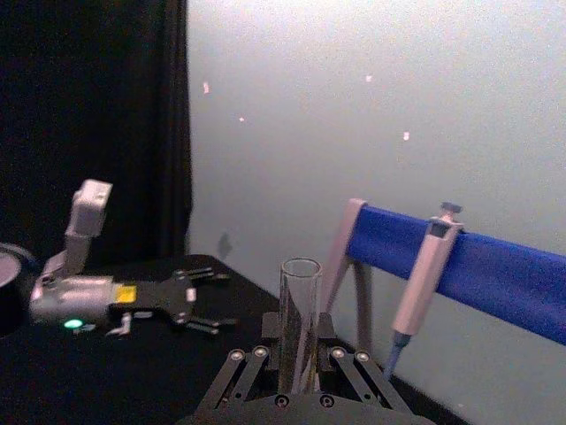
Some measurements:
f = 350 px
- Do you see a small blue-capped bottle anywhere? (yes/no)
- No
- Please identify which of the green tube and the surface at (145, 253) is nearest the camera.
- Not in this picture
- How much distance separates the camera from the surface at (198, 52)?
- Approx. 95.8 cm
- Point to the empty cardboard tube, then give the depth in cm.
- Not visible
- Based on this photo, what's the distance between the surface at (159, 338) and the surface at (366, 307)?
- Approx. 33.9 cm
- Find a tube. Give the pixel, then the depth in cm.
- (299, 310), 13.7 cm
